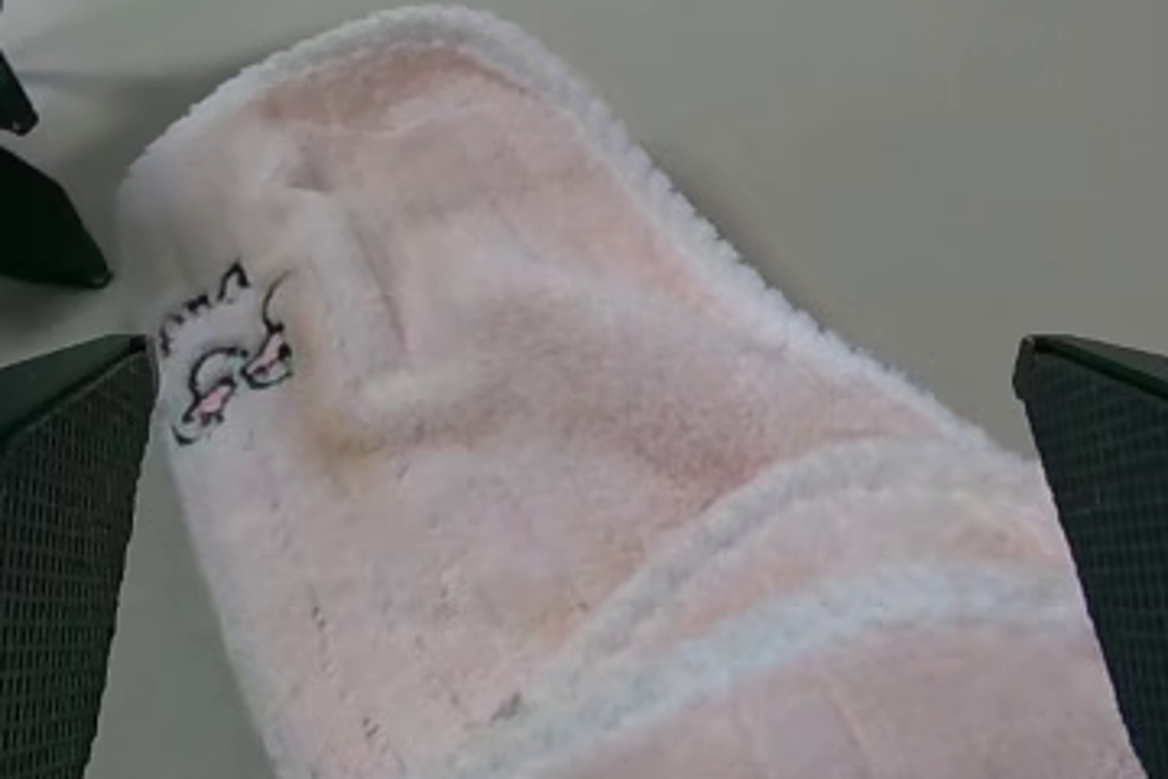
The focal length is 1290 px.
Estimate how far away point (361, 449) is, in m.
0.22
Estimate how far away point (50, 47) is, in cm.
42.1
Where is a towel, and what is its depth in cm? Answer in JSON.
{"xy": [673, 673], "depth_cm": 16.5}
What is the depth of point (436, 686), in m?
0.18
